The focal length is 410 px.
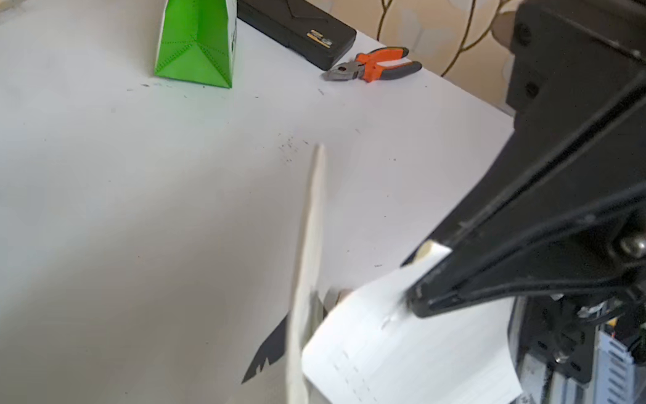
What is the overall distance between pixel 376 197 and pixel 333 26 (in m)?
0.28

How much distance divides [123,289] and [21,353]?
0.08 metres

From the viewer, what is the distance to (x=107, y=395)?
1.006 ft

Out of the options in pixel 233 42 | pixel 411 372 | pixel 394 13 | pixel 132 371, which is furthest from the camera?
pixel 394 13

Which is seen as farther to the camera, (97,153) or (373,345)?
(97,153)

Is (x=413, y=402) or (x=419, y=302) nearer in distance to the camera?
(x=419, y=302)

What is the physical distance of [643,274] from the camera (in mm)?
146

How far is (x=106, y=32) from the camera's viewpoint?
1.716 ft

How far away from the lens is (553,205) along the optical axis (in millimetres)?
119

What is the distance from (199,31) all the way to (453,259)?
1.415ft

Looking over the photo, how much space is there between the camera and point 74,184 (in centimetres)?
39.4

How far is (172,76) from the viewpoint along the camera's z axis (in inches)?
19.58

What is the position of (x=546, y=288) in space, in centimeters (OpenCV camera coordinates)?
(7.5, 2.7, 14.4)

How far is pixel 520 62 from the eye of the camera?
0.498 ft

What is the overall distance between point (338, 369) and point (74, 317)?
291mm

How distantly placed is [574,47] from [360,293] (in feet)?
0.32

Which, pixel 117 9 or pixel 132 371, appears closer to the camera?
pixel 132 371

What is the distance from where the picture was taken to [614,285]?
150 mm

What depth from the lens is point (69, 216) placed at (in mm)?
376

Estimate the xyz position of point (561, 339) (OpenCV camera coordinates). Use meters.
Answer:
(0.233, 0.127, 0.421)

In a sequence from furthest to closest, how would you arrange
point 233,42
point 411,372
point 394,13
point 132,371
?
point 394,13, point 233,42, point 132,371, point 411,372

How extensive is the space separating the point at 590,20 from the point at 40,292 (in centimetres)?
39.6

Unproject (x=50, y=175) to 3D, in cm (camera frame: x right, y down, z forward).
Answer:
(-26.9, -2.4, 39.3)
